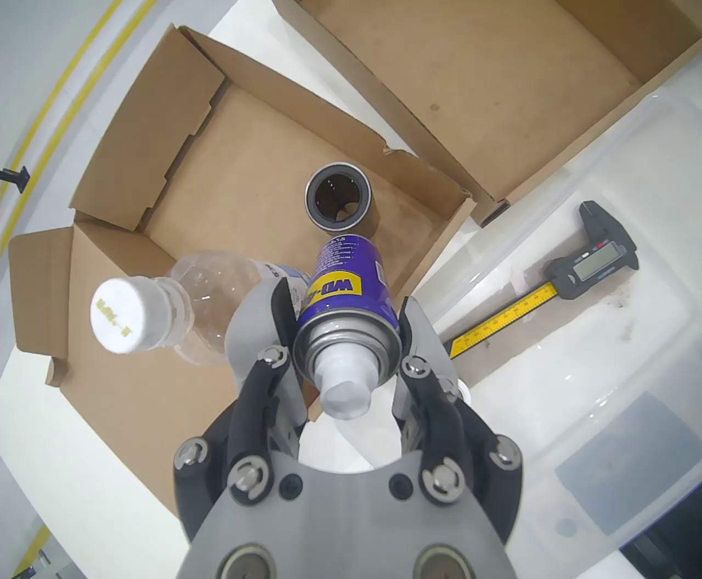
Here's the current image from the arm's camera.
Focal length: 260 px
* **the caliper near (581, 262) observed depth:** 0.209 m
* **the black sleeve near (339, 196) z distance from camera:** 0.233 m
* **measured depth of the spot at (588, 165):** 0.219 m
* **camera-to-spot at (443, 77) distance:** 0.238 m
